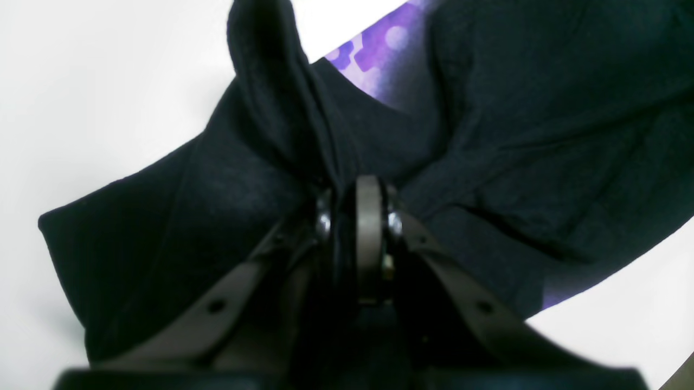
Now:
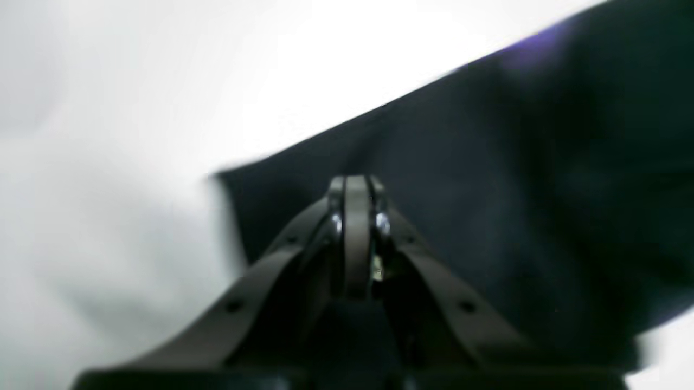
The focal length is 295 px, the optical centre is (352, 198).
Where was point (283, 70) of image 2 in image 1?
[116, 89]
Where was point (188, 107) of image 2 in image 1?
[17, 146]
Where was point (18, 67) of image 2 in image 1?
out of view
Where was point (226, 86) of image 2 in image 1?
[56, 117]
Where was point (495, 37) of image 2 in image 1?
[341, 25]
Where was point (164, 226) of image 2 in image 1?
[12, 287]
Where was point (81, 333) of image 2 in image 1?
out of view
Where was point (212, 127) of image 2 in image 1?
[47, 165]
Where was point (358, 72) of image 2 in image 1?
[199, 81]
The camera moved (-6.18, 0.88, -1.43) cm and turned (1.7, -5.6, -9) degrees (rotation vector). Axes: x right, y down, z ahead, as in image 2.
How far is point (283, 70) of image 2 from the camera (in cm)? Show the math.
Same point in image 1: (116, 89)
Lens distortion: small
Without the rotation = (116, 89) rotated by (-1.7, 5.6, 9) degrees = (179, 75)
Shift in x = 179 - 283 = -104 px
Pixels from centre = 179 - 352 = -173 px
Depth = (focal length * move right - pixels from centre * move ahead) / shift = (295 * (-6.18) - (-173) * (-1.43)) / (-104) = (-1823.1 - 247.39) / (-104) = -2070.49 / (-104) = 19.9 cm
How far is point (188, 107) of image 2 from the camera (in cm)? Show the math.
Same point in image 1: (17, 146)
Lens distortion: too large to triangulate
Depth by eye ≈ 20.7 cm
